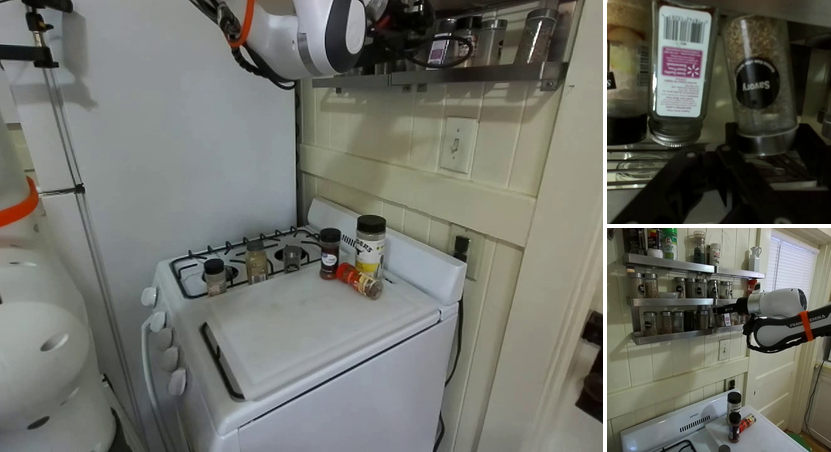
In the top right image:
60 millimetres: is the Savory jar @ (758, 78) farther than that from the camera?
Yes.
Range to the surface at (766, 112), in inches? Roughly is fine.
6 inches.
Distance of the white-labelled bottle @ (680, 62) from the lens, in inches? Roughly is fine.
6 inches.
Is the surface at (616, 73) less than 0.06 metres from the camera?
No.
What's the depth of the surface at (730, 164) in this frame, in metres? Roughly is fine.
0.10 metres.
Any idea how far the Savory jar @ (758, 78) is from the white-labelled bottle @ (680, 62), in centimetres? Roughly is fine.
5 centimetres.
